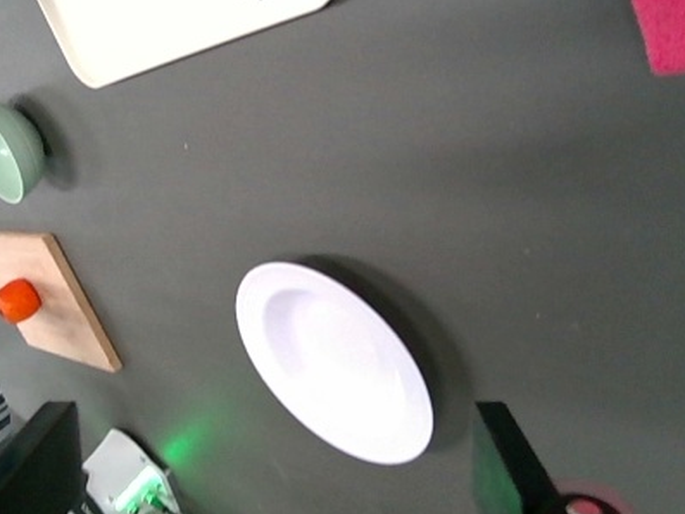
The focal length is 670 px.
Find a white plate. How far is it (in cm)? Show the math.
Pixel: (333, 363)
Edge pixels: (247, 277), (422, 451)
Size in pixels = sqrt((422 - 247)^2 + (451 - 277)^2) = 247 px
Actual size ≈ 21.7 cm
Depth = focal length * actual size / size in pixels = 670 * 21.7 / 247 = 58.9 cm
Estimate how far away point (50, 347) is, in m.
1.18
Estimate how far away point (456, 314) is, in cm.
51.9
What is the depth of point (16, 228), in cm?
104.5
